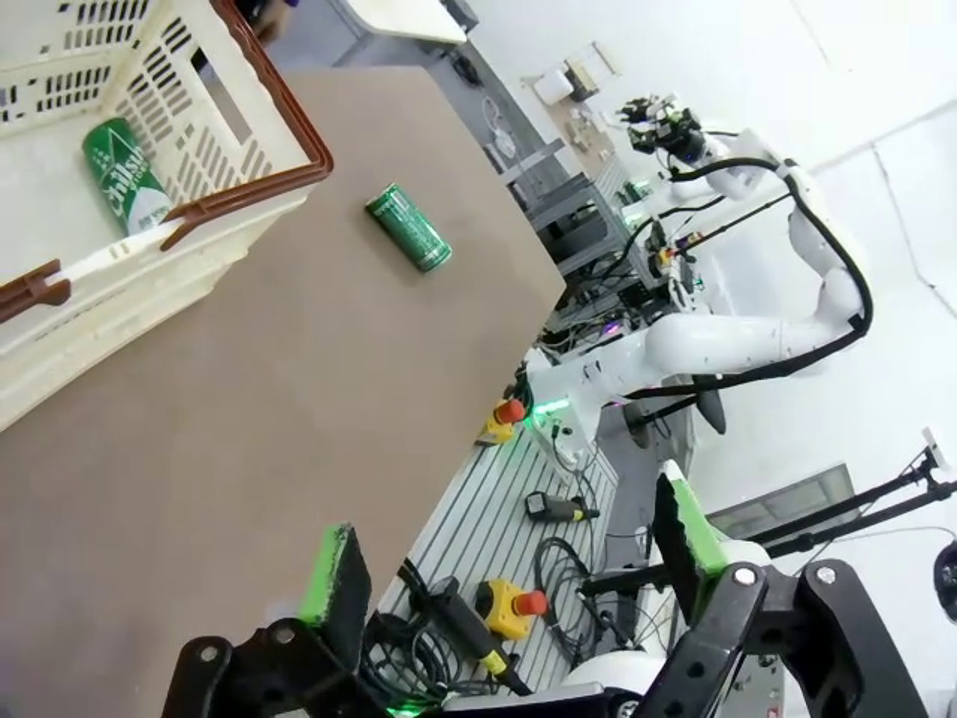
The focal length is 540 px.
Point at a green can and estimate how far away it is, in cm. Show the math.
Pixel: (407, 225)
Edge pixels: (379, 195), (440, 263)
Size in the image = sqrt((440 - 379)^2 + (263 - 195)^2) = 91 px
Actual size ≈ 13.0 cm
Depth = focal length * actual size / size in the image = 540 * 13.0 / 91 = 77.1 cm
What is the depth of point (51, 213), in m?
0.347
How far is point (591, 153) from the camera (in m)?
2.708
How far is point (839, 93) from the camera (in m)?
2.968
